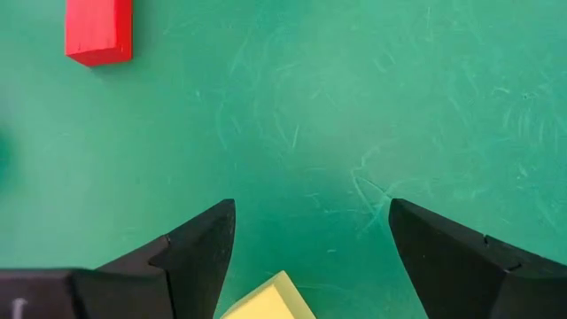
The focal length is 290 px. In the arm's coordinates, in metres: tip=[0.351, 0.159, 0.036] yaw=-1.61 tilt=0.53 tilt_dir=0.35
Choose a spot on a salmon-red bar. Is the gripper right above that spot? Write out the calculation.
Salmon-red bar: pixel (97, 18)
Where the gripper would land: (319, 207)
Error right in the image ≈ -0.111 m
Error up in the image ≈ 0.098 m
Image right, in the arm's axes = (cos(yaw), sin(yaw)) = (cos(-1.61), sin(-1.61)) = (-0.039, -0.999)
Image up, in the arm's axes = (-sin(yaw), cos(yaw)) = (0.999, -0.039)
Move = error right × image right + error up × image up = -0.111 × (-0.039, -0.999) + 0.098 × (0.999, -0.039) = (0.102, 0.107) m
Goal = tip + move = (0.351, 0.159) + (0.102, 0.107) = (0.453, 0.266) m
Length of the move = √(0.102² + 0.107²) = 0.148 m
Lined up (within 0.02 m)? 0.148 ≥ 0.02, so no
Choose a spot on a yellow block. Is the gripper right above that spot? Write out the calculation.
Yellow block: pixel (275, 301)
Where the gripper would land: (319, 207)
Error right in the image ≈ -0.015 m
Error up in the image ≈ -0.035 m
Image right, in the arm's axes = (cos(yaw), sin(yaw)) = (cos(-1.61), sin(-1.61)) = (-0.039, -0.999)
Image up, in the arm's axes = (-sin(yaw), cos(yaw)) = (0.999, -0.039)
Move = error right × image right + error up × image up = -0.015 × (-0.039, -0.999) + (-0.035) × (0.999, -0.039) = (-0.034, 0.016) m
Goal = tip + move = (0.351, 0.159) + (-0.034, 0.016) = (0.317, 0.175) m
Length of the move = √((-0.034)² + 0.016²) = 0.038 m
Lined up (within 0.02 m)? 0.038 ≥ 0.02, so no
